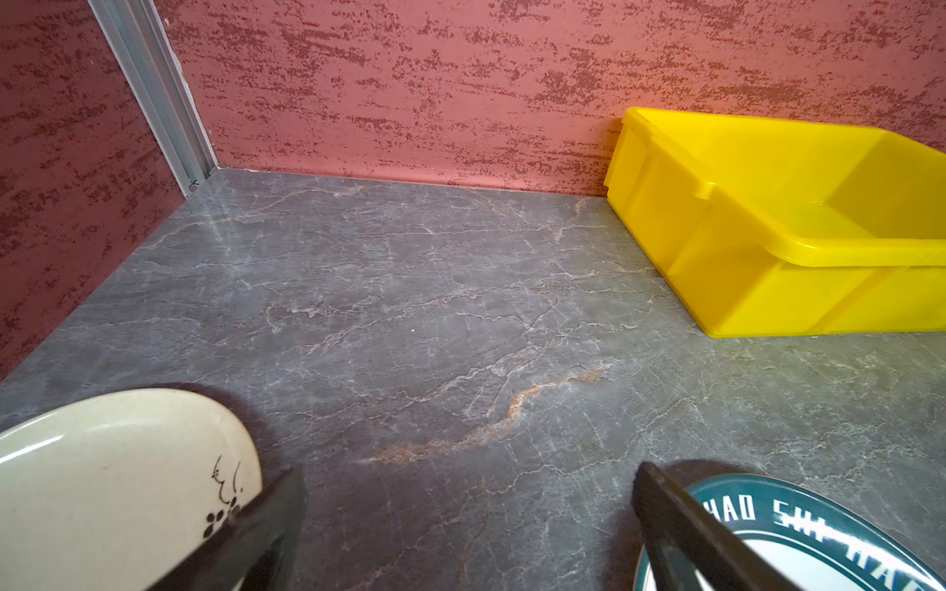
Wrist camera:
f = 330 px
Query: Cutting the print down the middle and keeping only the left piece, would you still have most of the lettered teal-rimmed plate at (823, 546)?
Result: no
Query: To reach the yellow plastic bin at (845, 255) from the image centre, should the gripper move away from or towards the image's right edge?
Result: towards
